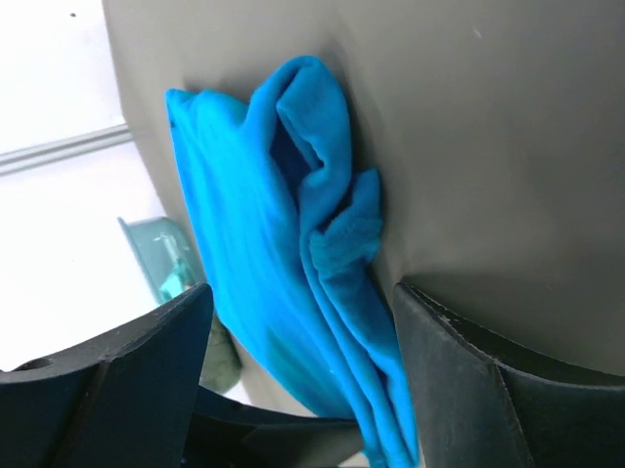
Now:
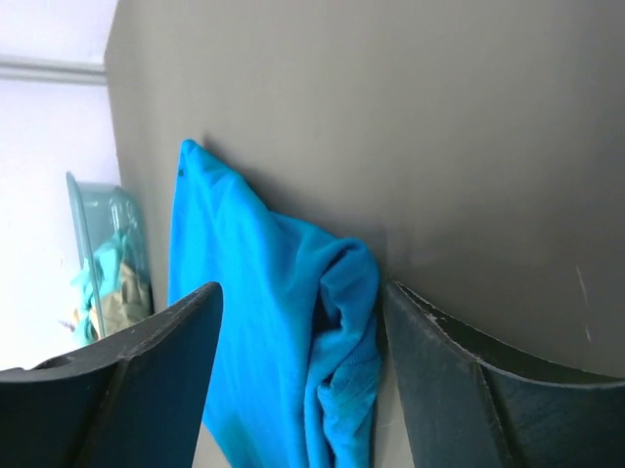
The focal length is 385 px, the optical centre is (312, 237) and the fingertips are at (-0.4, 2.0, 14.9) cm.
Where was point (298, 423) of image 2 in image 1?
[303, 283]
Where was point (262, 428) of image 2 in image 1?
[288, 331]
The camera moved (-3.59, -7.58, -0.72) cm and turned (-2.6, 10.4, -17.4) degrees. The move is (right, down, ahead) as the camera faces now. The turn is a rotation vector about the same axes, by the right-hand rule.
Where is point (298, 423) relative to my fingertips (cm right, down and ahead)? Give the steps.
In image 1: (303, 283)
Lens distortion: small
With the camera's turn undone = (303, 283) rotated by (2.6, -10.4, 17.4) degrees = (222, 251)
Shift in y = 251 - 423 = -172 px
Pixels from centre = 251 - 237 = 14 px
Depth = (focal length × move down - pixels from centre × move ahead) / shift = (385 × (-7.58) - 14 × (-0.72)) / (-172) = (-2918.3 - (-10.08)) / (-172) = -2908.22 / (-172) = 16.9 cm
Right of the camera = (x - centre x) × depth / focal length = (298 - 312) × 16.9 / 385 = -0.6 cm
Down from the camera = (y - centre y) × depth / focal length = (423 - 237) × 16.9 / 385 = 8.2 cm
Offset = (right, down, depth) - fingertips = (-0.6, 8.2, 16.9) - (-0.4, 2.0, 14.9) = (-0.2, 6.2, 2.0) cm
Between the fingers? no
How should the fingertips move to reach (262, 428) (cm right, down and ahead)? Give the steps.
In image 1: (288, 331)
Lens distortion: small
With the camera's turn undone = (288, 331) rotated by (2.6, -10.4, 17.4) degrees = (192, 293)
Shift in y = 293 - 428 = -135 px
Pixels from centre = 293 - 237 = 56 px
Depth = (focal length × move down - pixels from centre × move ahead) / shift = (385 × (-7.58) - 56 × (-0.72)) / (-135) = (-2918.3 - (-40.32)) / (-135) = -2877.98 / (-135) = 21.3 cm
Right of the camera = (x - centre x) × depth / focal length = (262 - 312) × 21.3 / 385 = -2.8 cm
Down from the camera = (y - centre y) × depth / focal length = (428 - 237) × 21.3 / 385 = 10.6 cm
Offset = (right, down, depth) - fingertips = (-2.8, 10.6, 21.3) - (-0.4, 2.0, 14.9) = (-2.4, 8.6, 6.4) cm
Between the fingers? no
